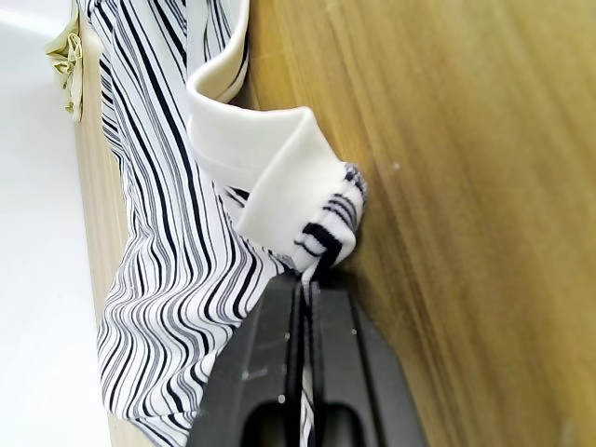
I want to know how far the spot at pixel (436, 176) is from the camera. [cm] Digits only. 6.8
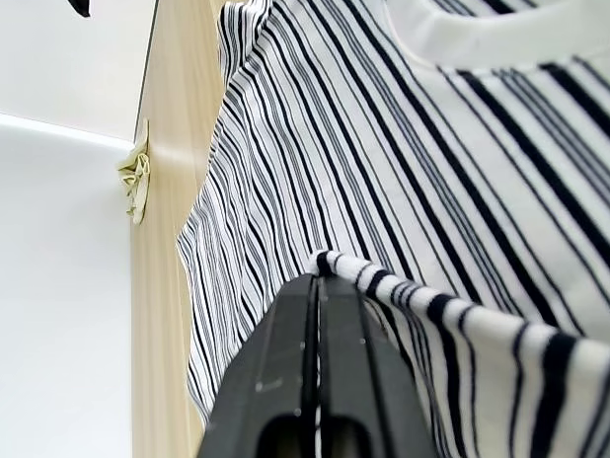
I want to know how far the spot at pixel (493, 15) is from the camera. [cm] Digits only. 11.0
